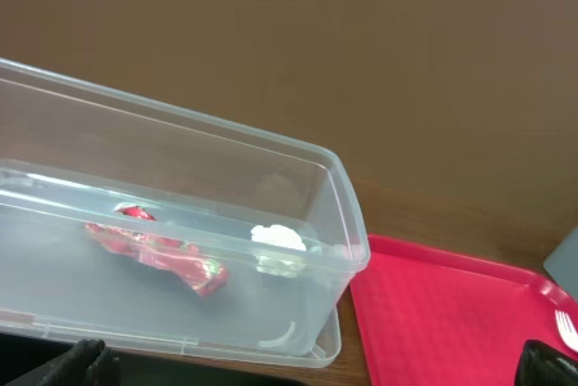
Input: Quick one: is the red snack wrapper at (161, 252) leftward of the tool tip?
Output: Yes
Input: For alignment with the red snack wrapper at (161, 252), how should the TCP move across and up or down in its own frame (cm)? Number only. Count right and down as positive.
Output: [-8.8, 5.0]
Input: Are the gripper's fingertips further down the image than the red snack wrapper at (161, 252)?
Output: Yes
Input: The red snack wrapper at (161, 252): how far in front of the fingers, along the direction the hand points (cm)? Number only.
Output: 13.0
